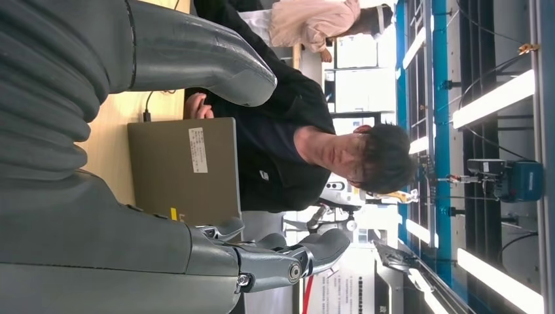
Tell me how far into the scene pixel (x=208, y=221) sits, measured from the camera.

around 21in

